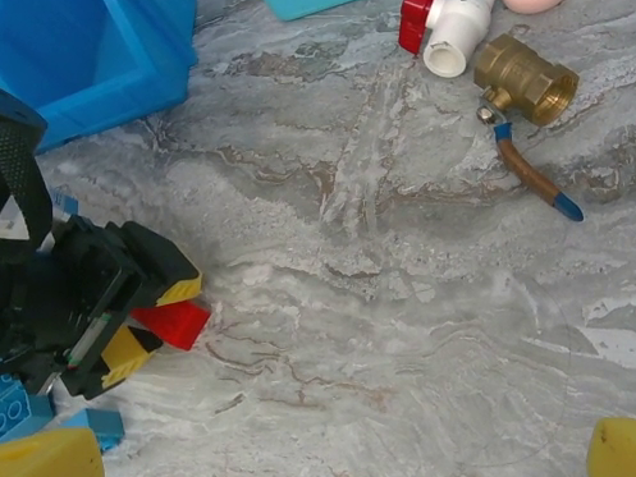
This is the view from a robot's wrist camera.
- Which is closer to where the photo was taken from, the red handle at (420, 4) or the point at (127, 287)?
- the point at (127, 287)
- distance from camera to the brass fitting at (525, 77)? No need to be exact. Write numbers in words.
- three hundred three millimetres
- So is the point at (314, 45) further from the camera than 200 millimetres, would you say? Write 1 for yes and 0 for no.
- 1
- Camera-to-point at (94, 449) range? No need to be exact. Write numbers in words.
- ninety-four millimetres
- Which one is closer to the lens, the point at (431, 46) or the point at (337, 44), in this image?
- the point at (431, 46)
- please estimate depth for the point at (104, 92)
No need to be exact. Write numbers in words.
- four hundred forty-four millimetres
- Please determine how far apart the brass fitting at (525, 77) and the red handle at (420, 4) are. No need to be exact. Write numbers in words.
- ninety-nine millimetres
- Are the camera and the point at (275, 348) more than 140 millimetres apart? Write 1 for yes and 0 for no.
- 1
